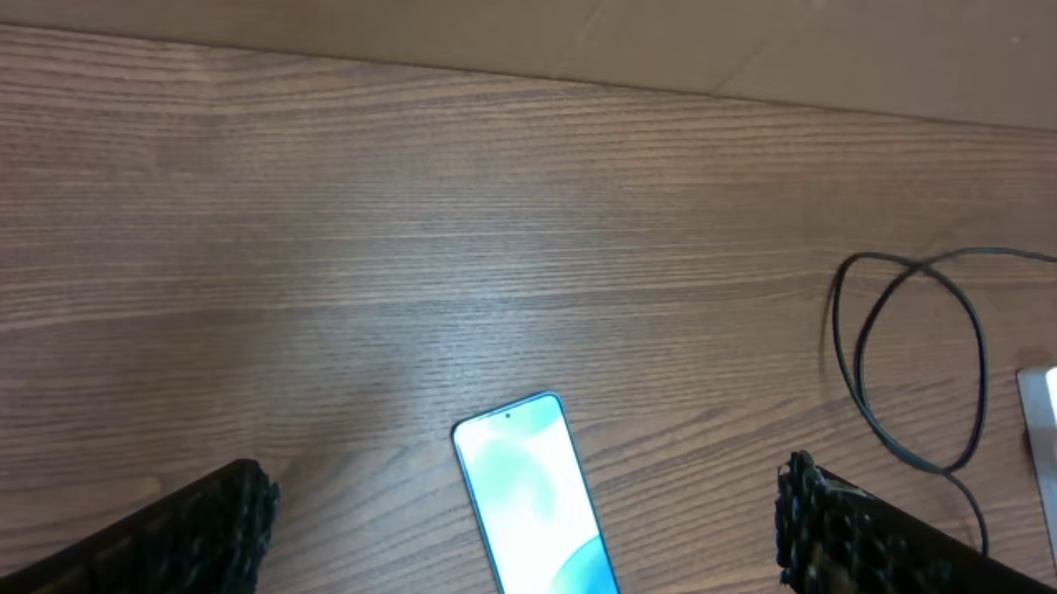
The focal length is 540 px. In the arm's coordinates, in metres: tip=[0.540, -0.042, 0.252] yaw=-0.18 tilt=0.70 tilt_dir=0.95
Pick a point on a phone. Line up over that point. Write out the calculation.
Phone: pixel (516, 451)
Going straight down, the gripper lands at: (388, 414)
Gap right in the image ≈ 0.080 m
Gap up in the image ≈ -0.023 m
Image right, in the arm's axes = (cos(yaw), sin(yaw)) = (cos(-0.18), sin(-0.18)) = (0.984, -0.179)
Image up, in the arm's axes = (-sin(yaw), cos(yaw)) = (0.179, 0.984)
Move = gap right × image right + gap up × image up = 0.080 × (0.984, -0.179) + (-0.023) × (0.179, 0.984) = (0.075, -0.037) m
Goal = tip + move = (0.540, -0.042) + (0.075, -0.037) = (0.615, -0.079) m
Distance to move = √(0.075² + (-0.037)²) = 0.084 m
Lined up before the move (within 0.02 m)? 0.084 ≥ 0.02, so no
